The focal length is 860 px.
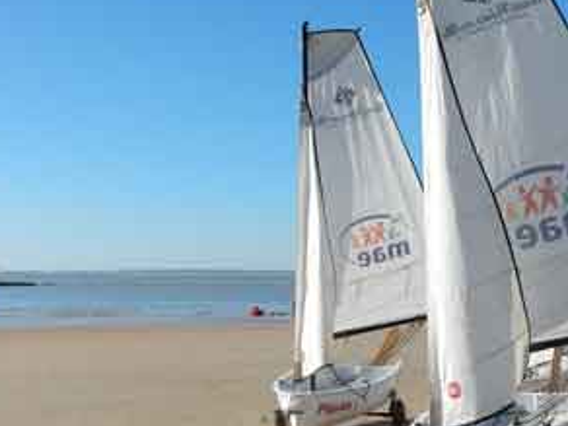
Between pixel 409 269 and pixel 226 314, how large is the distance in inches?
1485

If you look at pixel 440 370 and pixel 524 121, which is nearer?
pixel 440 370

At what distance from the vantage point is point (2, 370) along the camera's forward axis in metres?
17.9

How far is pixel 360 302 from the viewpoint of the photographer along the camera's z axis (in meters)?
10.4

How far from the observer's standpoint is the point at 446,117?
618cm

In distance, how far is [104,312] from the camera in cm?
5104

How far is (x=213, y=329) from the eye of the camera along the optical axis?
32.2 m

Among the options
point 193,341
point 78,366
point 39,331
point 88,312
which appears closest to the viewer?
point 78,366

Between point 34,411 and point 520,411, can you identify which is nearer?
point 520,411

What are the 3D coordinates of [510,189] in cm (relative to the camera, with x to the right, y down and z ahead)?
(197, -20, 750)

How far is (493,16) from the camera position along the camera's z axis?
7636 millimetres

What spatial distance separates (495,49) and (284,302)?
189ft

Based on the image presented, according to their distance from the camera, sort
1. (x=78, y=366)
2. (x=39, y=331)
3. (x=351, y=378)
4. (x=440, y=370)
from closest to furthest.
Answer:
(x=440, y=370), (x=351, y=378), (x=78, y=366), (x=39, y=331)

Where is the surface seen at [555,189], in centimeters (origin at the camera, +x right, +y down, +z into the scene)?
(237, -21, 755)

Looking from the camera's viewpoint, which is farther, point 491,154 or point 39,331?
point 39,331

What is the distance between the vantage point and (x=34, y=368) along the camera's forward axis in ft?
60.0

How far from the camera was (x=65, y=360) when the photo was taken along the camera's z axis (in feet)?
65.8

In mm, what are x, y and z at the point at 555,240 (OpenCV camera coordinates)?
(2345, 234, 7484)

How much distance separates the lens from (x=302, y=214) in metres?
9.63

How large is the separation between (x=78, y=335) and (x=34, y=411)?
17.8 m

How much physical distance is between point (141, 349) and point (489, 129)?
17108 mm

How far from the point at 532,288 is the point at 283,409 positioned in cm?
308

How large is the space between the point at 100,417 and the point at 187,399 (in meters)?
1.79
